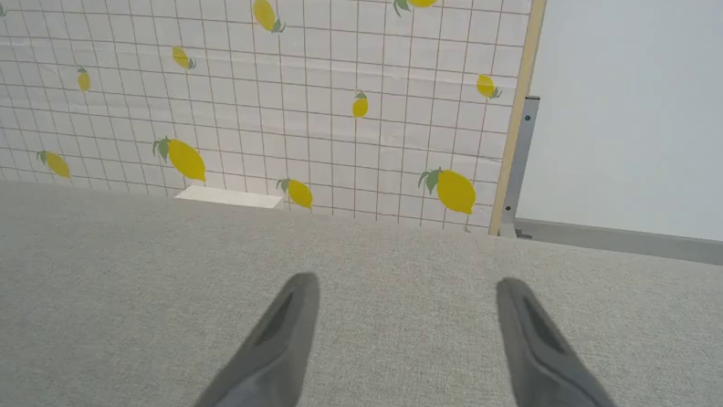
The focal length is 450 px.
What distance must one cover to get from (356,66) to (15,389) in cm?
75.0

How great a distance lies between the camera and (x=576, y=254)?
0.405m

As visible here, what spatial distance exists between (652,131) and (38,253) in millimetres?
1100

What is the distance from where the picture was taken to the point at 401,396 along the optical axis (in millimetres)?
239

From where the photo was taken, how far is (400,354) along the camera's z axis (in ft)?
0.879

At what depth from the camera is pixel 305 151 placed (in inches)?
38.07

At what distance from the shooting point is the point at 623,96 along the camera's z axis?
956mm

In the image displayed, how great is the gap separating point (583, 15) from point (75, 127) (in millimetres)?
1120

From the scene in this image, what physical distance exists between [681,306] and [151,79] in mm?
991

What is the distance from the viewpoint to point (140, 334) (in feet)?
0.914

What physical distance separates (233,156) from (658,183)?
0.966 meters

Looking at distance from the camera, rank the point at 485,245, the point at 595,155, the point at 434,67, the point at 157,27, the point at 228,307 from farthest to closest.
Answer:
the point at 595,155, the point at 157,27, the point at 434,67, the point at 485,245, the point at 228,307

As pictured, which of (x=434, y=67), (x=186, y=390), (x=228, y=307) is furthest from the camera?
(x=434, y=67)

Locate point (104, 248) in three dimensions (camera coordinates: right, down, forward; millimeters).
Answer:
(-206, 37, 374)

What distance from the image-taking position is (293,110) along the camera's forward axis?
93.7cm

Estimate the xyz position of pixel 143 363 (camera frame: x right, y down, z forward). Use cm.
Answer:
(-12.3, 9.1, 25.6)

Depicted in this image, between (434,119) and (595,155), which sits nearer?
(434,119)

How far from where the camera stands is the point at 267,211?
0.462 metres

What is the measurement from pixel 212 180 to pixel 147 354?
2.693ft

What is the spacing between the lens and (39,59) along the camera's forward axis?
3.314 ft

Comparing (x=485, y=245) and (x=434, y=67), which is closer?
(x=485, y=245)

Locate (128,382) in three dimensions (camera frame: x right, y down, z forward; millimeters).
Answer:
(-126, 97, 243)

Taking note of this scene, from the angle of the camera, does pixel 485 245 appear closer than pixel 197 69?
Yes
